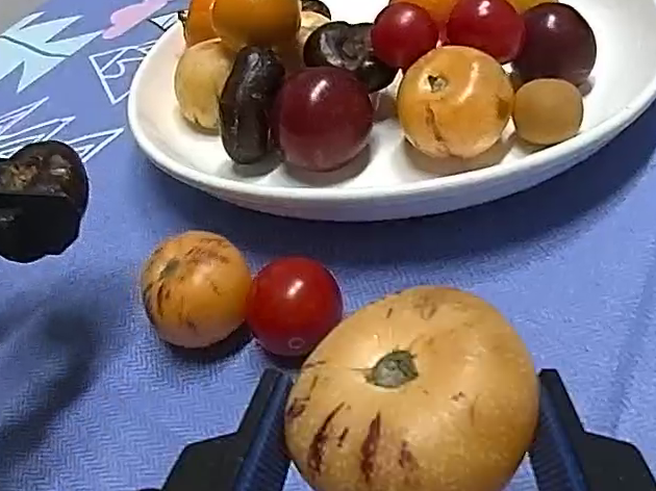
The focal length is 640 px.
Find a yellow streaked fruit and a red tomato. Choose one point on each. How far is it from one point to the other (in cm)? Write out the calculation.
Yellow streaked fruit: at (413, 409), depth ≈ 9.9 cm
Red tomato: at (296, 305), depth ≈ 18.5 cm
Gap in the image plane ≈ 3.4 cm
Depth gap = 18.5 − 9.9 = 8.6 cm
Total distance = √(gap in the image plane² + depth gap²) = √(3.4² + 8.6²) = 9.2 cm
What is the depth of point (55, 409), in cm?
19.3
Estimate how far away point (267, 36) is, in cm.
25.7
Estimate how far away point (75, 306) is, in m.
0.229
